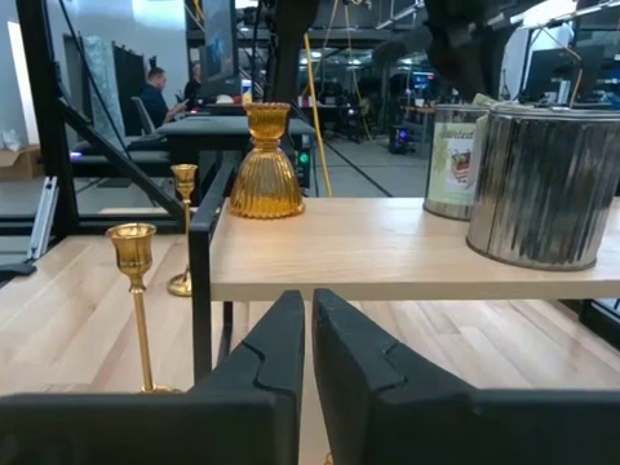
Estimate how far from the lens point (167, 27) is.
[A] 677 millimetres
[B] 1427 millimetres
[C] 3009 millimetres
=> [C]
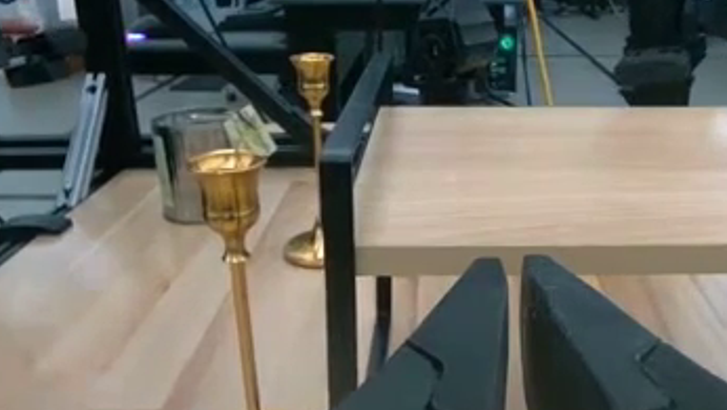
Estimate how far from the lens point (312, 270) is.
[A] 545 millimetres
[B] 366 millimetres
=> [A]
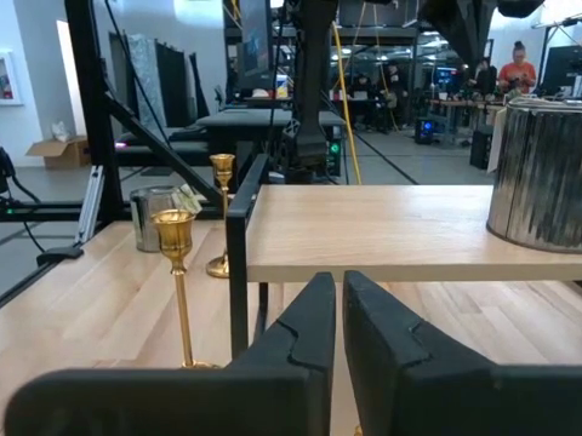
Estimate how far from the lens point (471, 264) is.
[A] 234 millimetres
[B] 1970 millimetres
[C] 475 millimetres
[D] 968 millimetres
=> [A]
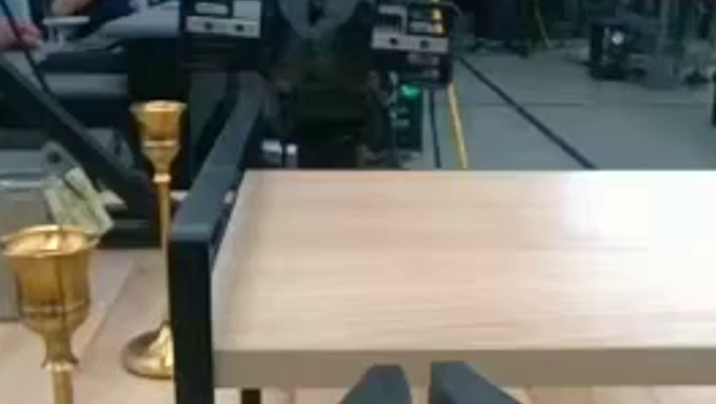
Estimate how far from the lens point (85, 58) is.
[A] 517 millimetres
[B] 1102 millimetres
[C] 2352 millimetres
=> [B]
